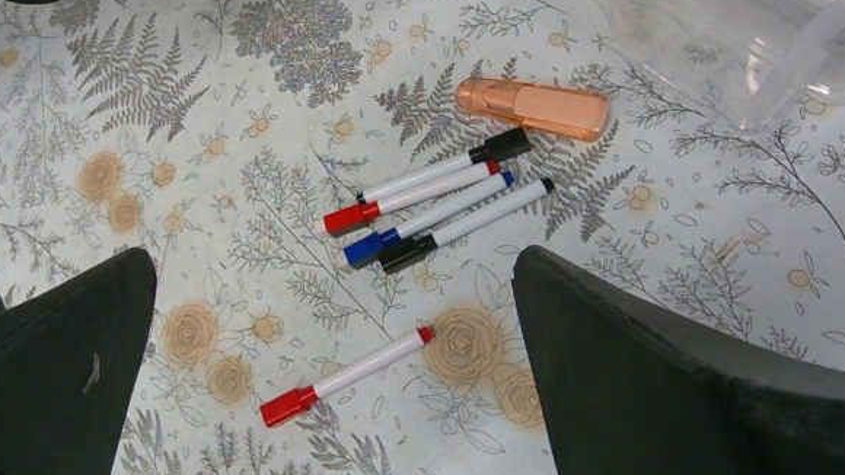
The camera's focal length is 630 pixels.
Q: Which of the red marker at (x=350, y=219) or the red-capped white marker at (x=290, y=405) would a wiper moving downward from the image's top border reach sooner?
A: the red marker
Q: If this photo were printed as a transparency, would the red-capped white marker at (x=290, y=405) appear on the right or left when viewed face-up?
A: left
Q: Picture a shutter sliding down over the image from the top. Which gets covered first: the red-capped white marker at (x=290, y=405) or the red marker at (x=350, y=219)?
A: the red marker
